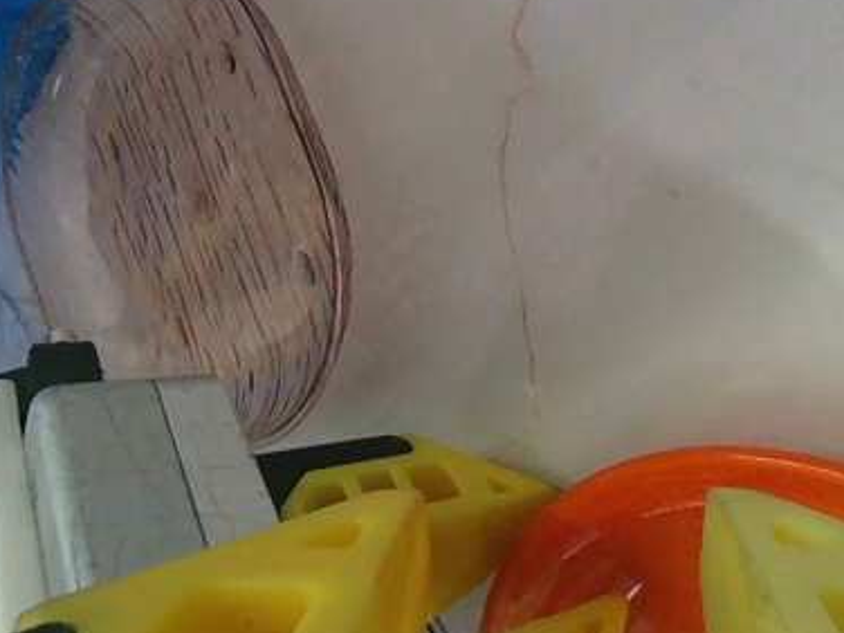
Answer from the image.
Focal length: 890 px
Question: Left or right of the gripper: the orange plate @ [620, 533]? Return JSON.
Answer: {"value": "right"}

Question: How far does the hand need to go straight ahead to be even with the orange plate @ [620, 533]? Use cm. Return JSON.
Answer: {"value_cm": 6.6}

